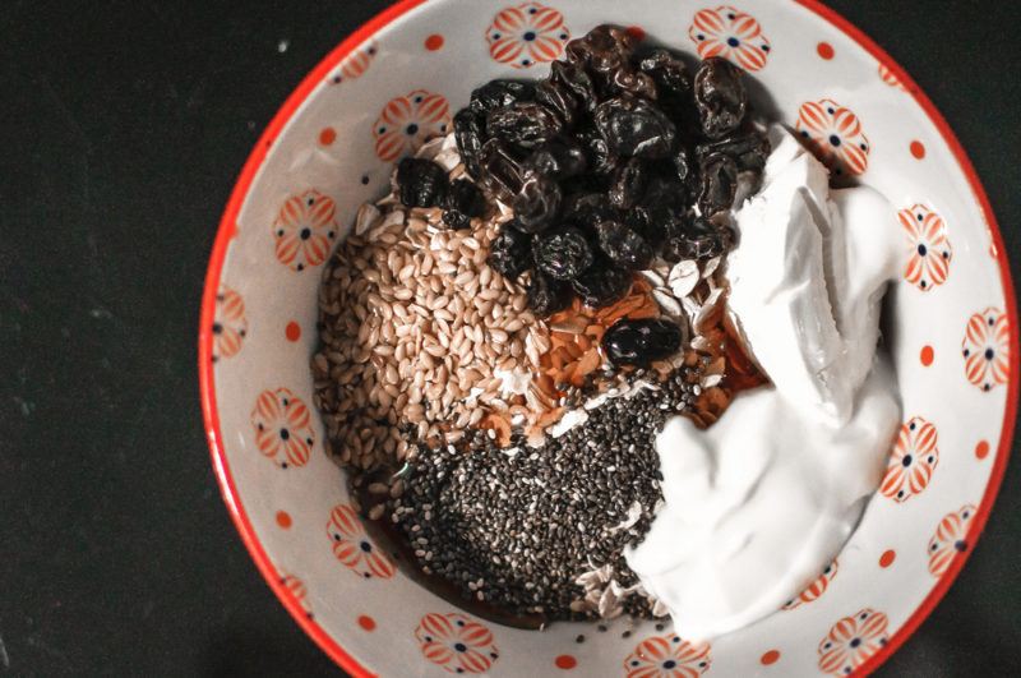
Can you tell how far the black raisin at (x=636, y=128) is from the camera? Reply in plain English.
The distance between the lens and the black raisin at (x=636, y=128) is 24.8 cm.
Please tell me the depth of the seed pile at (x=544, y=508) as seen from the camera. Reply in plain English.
The z-distance from the camera to the seed pile at (x=544, y=508) is 26.5 cm.
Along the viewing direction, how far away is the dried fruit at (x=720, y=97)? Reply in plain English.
From the viewpoint of this photo, the dried fruit at (x=720, y=97) is 24.7 cm away.
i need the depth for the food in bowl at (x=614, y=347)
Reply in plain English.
The camera sees the food in bowl at (x=614, y=347) at a depth of 25.7 cm.
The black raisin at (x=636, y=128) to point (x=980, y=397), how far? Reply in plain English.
Measured point to point, the black raisin at (x=636, y=128) and point (x=980, y=397) are 7.8 cm apart.
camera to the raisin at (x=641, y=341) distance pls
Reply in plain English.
The distance between the lens and the raisin at (x=641, y=341) is 25.6 cm.
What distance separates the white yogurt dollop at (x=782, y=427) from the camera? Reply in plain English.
The camera is separated from the white yogurt dollop at (x=782, y=427) by 25.5 cm.
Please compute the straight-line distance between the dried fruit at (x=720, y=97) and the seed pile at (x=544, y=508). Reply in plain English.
Taking depth into account, the dried fruit at (x=720, y=97) and the seed pile at (x=544, y=508) are 8.5 cm apart.
